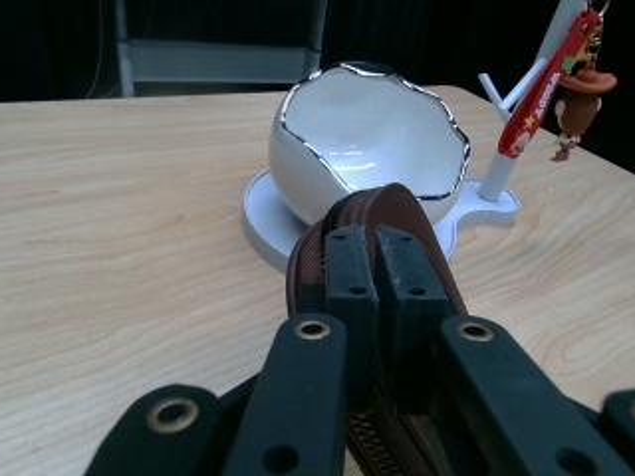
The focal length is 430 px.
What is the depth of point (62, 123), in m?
0.406
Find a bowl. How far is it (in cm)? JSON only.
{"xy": [364, 131], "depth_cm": 34.1}
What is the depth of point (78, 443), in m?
0.185
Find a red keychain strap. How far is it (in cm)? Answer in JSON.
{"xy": [524, 121], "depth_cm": 31.9}
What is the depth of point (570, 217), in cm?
42.8
